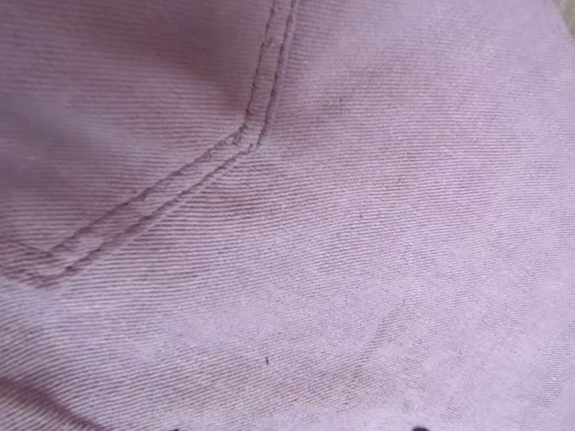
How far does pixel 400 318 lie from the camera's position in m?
0.180

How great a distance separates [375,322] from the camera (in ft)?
0.571

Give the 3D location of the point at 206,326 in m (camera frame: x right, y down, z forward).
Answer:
(-0.025, 0.032, 0.148)

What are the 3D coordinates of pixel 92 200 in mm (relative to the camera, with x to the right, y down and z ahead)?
(-53, -4, 126)

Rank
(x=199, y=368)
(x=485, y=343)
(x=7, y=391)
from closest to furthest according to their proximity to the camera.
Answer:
(x=7, y=391)
(x=199, y=368)
(x=485, y=343)

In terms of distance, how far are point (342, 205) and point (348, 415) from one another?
0.078 m

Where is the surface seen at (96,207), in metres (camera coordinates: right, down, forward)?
(-0.052, -0.002, 0.126)

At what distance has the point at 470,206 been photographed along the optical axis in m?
0.184

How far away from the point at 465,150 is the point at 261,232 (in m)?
0.088

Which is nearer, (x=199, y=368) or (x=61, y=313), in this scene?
(x=61, y=313)

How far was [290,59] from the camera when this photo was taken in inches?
5.44

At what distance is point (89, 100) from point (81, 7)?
0.021 metres

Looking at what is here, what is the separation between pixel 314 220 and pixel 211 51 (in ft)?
0.195

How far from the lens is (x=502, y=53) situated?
176 millimetres

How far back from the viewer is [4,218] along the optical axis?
11.8 cm

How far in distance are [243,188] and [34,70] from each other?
62 mm

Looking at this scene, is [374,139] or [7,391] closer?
[7,391]

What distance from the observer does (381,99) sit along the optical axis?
0.507 feet

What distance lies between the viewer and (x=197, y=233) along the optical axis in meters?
0.140

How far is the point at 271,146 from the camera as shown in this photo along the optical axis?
0.467 feet

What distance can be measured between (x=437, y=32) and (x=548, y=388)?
0.192m

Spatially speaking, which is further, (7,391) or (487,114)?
(487,114)

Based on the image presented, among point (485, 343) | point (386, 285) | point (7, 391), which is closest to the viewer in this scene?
point (7, 391)
